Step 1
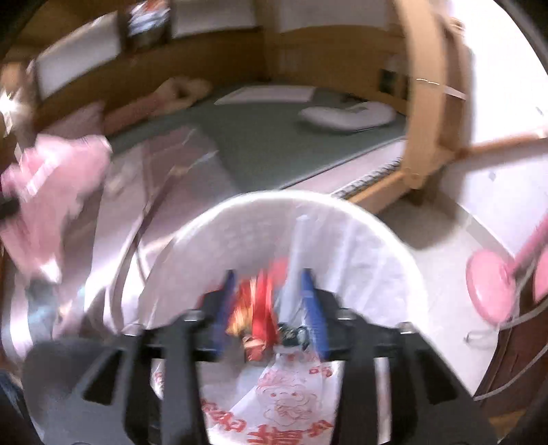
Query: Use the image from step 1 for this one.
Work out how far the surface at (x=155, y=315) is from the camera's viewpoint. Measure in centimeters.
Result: 16.5 centimeters
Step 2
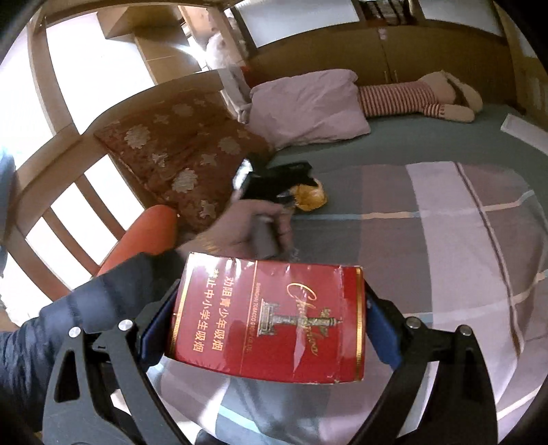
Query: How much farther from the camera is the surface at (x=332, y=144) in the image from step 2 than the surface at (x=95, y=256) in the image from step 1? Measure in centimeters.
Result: 39.4 centimeters
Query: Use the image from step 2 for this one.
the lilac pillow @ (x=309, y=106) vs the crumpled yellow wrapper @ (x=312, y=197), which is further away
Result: the lilac pillow
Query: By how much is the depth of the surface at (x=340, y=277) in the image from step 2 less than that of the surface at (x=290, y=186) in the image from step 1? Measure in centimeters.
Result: 31.9 centimeters
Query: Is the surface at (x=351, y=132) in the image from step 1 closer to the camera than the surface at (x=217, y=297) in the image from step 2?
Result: no
